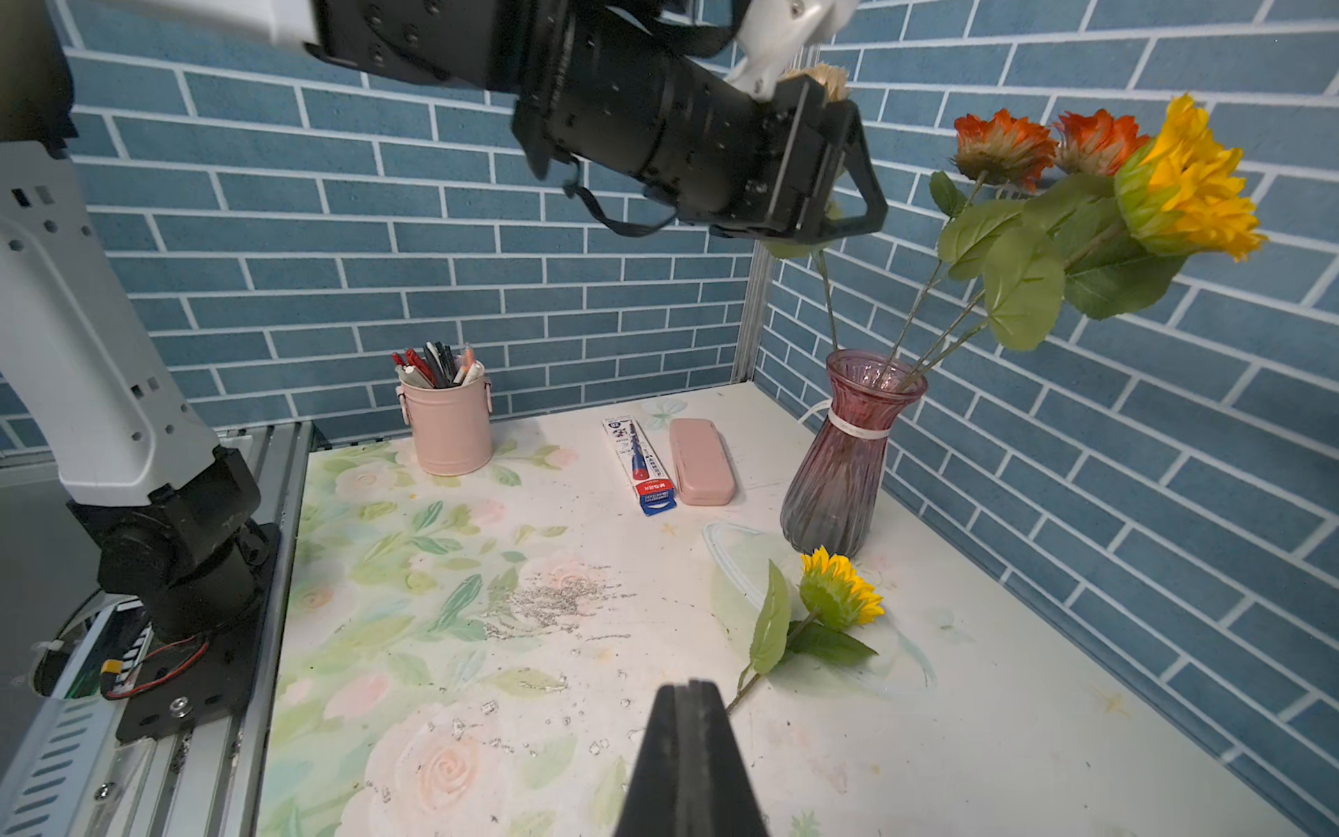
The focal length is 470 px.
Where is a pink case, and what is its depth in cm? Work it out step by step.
Location: (700, 460)
Opposite edges: (674, 467), (729, 456)
Size in pixels = sqrt((729 - 674)^2 + (467 - 456)^2) = 56 px
Physical size: about 7.9 cm
Distance = focal length * physical size / size in pixels = 470 * 7.9 / 56 = 66.3 cm
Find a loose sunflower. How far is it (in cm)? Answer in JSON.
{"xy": [841, 586], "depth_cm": 45.5}
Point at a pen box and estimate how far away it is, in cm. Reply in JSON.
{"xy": [641, 463], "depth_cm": 64.4}
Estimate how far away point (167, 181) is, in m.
0.476
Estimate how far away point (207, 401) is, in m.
0.579
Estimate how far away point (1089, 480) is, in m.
0.491
